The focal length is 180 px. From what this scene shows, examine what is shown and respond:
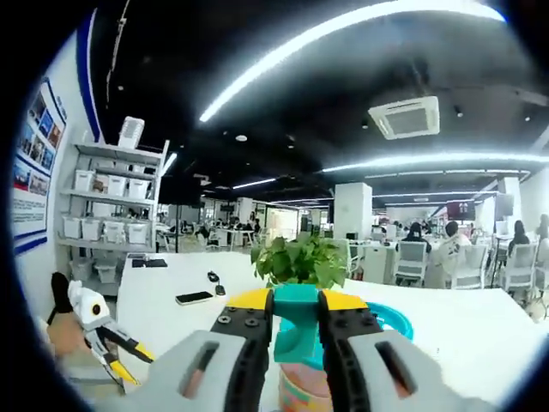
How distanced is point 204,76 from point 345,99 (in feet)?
6.039

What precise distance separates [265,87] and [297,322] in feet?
8.032

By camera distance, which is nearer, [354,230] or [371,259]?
[371,259]

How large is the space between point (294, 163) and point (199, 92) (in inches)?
109.94

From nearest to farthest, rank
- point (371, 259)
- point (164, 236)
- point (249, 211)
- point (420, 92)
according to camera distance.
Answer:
point (420, 92), point (371, 259), point (164, 236), point (249, 211)

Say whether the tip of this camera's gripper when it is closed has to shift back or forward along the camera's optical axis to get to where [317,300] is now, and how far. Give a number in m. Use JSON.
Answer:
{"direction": "back", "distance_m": 0.027}

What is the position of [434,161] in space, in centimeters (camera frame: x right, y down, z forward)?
(359.1, -120.0, 329.0)

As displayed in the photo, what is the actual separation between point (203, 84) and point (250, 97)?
697 millimetres

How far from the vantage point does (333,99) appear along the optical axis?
2014 mm

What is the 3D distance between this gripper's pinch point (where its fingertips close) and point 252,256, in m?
0.550

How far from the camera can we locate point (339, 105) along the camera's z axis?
6.941 ft

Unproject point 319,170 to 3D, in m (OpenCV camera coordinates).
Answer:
(0.773, -1.025, 4.539)

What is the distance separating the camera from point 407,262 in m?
2.107

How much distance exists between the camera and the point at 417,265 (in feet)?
6.564

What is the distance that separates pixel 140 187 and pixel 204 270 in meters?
1.552

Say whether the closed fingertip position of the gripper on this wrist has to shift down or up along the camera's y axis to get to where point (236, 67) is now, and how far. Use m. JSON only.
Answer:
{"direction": "up", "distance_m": 1.708}

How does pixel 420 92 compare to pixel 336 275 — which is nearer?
pixel 336 275

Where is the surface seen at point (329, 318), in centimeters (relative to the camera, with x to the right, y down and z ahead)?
(1.9, 5.2, 7.3)

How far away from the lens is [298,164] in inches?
170.13

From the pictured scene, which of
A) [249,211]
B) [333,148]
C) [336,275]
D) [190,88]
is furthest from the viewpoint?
[249,211]

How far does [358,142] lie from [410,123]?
1245 mm

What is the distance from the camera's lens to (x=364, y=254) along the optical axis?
315.4 cm

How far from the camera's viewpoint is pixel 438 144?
2.406 metres

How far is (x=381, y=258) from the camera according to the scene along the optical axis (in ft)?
8.979

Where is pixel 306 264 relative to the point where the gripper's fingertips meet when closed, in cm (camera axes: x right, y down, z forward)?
(4.7, 13.1, 46.8)

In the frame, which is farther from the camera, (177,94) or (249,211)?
(249,211)

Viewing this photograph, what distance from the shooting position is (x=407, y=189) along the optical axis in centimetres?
512.6
